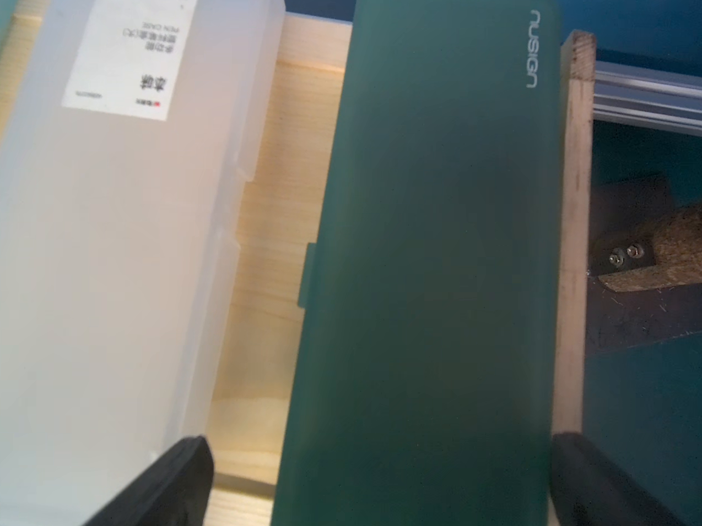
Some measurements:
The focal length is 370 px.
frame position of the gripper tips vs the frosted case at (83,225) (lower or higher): Lower.
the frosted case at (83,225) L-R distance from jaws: Left 90 mm.
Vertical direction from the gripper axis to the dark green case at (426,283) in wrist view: Up.
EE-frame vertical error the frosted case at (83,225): Up 44 mm.
